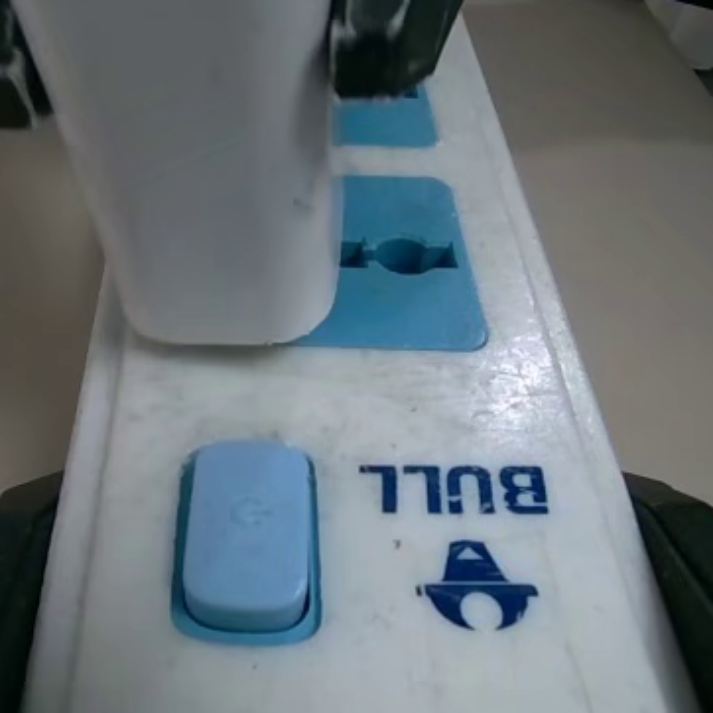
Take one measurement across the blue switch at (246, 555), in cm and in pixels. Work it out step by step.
Physical size ≈ 1.9 cm
Endpoints: (246, 440), (246, 643)
Size in the image = 643 − 440 = 203 px
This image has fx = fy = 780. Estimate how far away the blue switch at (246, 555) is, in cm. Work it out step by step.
Distance from the camera = focal length × physical size ÷ size in the image = 780 × 1.9 ÷ 203 = 7.3 cm
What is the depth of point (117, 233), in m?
0.074
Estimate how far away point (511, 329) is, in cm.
9.1
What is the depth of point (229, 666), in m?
0.065
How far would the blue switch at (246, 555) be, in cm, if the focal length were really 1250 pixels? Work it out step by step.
Distance from the camera = focal length × physical size ÷ size in the image = 1250 × 1.9 ÷ 203 = 11.7 cm
